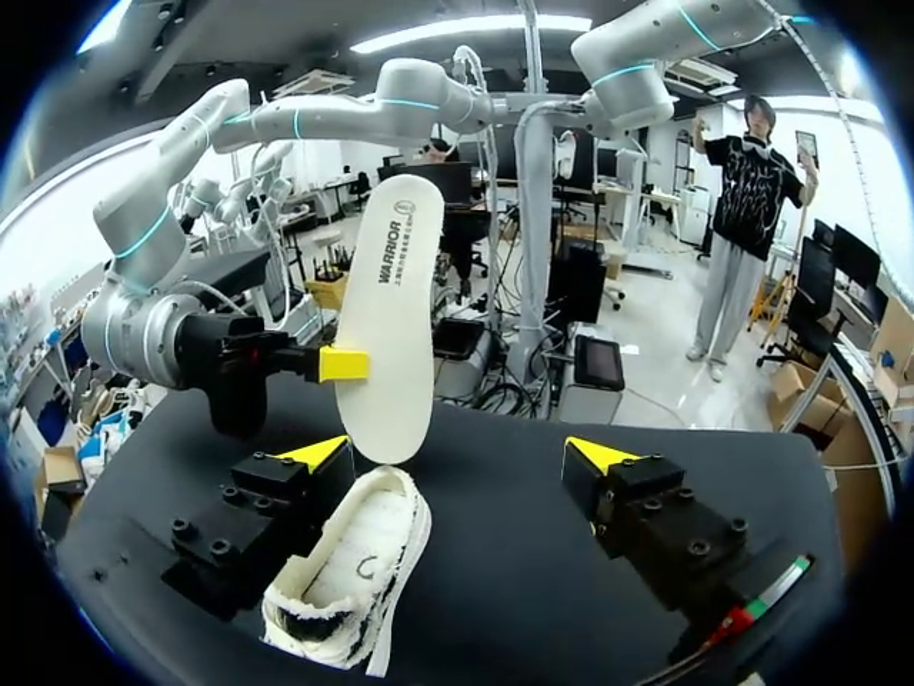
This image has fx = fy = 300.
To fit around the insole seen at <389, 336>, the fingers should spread 7.3 cm.
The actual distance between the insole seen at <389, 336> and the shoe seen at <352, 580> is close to 22.2 cm.
